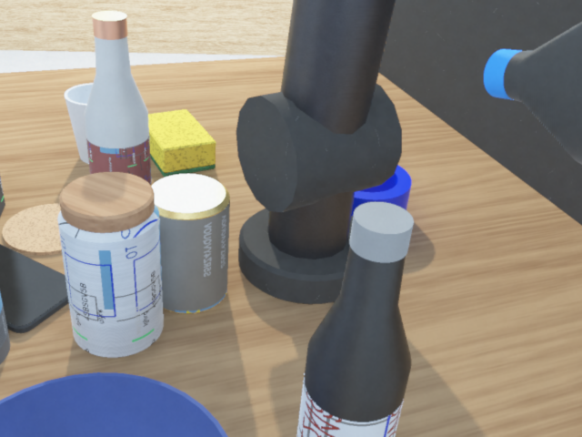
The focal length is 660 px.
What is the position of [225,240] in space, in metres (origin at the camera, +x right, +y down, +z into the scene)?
(-0.058, 0.020, 0.584)

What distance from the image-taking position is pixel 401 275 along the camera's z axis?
341mm

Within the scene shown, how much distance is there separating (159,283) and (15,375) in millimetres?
135

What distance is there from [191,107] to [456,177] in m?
0.41

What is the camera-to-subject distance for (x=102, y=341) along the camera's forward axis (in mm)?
534

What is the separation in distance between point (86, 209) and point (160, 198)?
9.0cm

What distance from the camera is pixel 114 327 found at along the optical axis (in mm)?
526

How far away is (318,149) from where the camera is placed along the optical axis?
548mm

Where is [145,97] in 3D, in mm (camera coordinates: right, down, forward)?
(-226, -186, 1017)

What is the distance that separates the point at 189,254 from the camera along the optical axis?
0.56 metres

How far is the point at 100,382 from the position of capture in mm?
458

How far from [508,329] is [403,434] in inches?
6.91

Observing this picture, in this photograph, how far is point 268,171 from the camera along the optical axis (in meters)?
0.58

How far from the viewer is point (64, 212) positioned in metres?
0.49

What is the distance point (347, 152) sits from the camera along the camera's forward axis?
0.57m

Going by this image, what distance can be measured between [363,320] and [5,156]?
2.098 feet

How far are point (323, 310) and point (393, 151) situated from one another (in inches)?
6.38

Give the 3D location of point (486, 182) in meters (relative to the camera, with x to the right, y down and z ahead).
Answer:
(0.256, -0.047, 0.865)
